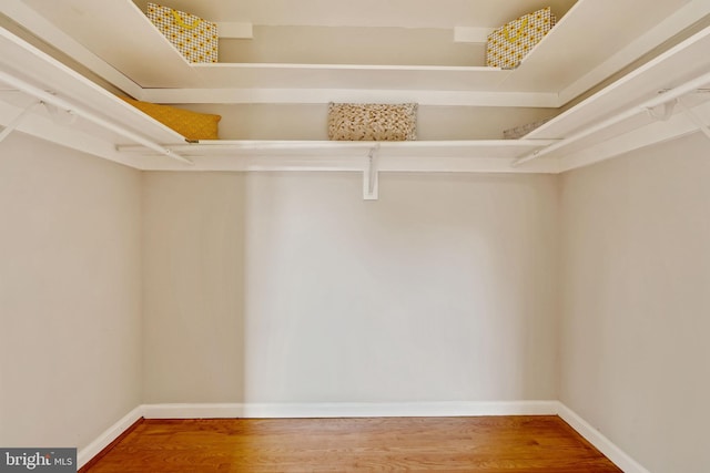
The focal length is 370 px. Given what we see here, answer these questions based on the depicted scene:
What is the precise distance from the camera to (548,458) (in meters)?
1.76

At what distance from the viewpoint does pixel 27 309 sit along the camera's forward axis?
1.36 meters

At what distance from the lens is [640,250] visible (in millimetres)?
1566

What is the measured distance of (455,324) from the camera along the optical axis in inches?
85.0

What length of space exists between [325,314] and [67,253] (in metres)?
1.24

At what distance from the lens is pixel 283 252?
6.97ft

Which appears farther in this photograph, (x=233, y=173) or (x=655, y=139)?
(x=233, y=173)

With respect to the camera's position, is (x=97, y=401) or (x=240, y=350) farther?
(x=240, y=350)

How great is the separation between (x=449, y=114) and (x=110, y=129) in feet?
5.50

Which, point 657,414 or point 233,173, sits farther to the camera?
point 233,173

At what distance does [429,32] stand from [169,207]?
5.84ft

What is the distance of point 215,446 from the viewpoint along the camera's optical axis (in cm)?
182

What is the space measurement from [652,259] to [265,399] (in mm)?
1997

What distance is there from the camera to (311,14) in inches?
78.7

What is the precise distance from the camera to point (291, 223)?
2125mm

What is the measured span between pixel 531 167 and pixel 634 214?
62 cm

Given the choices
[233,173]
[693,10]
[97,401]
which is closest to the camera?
[693,10]

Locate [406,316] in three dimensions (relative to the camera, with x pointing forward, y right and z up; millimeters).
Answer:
(2156, 299, -463)

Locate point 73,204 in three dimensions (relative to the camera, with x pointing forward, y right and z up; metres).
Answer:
(1.57, -1.19, 0.14)

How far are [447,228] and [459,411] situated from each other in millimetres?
1052

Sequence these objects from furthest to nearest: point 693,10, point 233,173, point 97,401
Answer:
point 233,173, point 97,401, point 693,10

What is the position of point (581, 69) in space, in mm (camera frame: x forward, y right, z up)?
(1842, 1122, 829)

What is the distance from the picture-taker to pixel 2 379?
4.17ft
